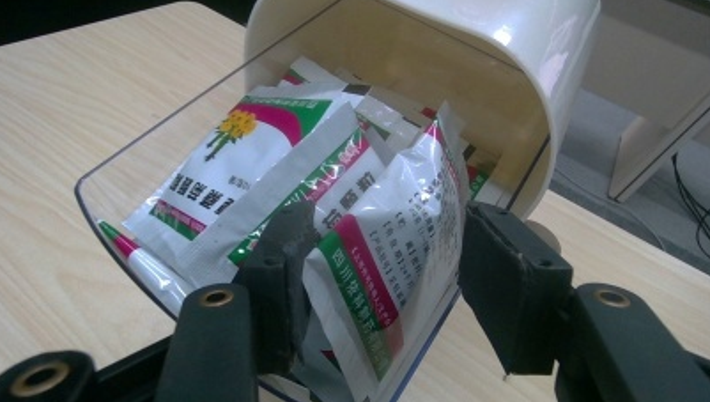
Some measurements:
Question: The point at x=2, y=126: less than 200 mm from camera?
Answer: No.

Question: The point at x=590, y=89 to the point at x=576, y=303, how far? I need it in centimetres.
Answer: 154.4 cm.

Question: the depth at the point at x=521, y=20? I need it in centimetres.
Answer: 12.3 cm.

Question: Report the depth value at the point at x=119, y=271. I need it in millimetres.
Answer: 259 mm.

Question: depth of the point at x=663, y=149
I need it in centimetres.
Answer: 127.9 cm.

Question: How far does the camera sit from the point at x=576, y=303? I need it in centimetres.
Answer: 6.7 cm.

